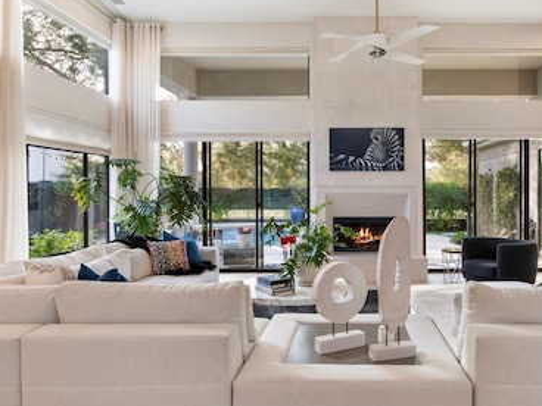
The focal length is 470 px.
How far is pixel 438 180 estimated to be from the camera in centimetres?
718

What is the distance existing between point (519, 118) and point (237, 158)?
4.44 metres

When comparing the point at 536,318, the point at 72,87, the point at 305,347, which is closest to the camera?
the point at 536,318

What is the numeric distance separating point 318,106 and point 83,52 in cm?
330

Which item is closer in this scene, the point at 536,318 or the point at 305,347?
the point at 536,318

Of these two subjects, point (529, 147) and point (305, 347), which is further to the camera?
point (529, 147)

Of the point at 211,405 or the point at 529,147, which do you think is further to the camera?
the point at 529,147

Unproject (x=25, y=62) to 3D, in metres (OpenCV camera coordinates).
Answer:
(-2.61, -1.55, 5.54)

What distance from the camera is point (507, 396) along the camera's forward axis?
2061 mm

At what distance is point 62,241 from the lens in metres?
6.33

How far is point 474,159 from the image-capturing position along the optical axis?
705cm

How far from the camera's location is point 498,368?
206 cm

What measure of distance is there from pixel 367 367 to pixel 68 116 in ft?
17.6

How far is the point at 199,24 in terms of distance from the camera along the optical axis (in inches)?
290

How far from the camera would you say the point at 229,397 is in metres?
2.29

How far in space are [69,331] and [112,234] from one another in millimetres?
5157

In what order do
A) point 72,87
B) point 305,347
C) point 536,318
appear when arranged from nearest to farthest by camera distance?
point 536,318 < point 305,347 < point 72,87

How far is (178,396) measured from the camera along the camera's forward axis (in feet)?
7.60

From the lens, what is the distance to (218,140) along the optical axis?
741 centimetres

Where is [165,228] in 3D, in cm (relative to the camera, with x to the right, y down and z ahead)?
(-154, 37, 750)

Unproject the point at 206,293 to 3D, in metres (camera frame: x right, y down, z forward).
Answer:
(-0.30, 0.44, 2.44)

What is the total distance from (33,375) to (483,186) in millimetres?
6592

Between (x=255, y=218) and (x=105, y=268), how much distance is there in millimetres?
3404
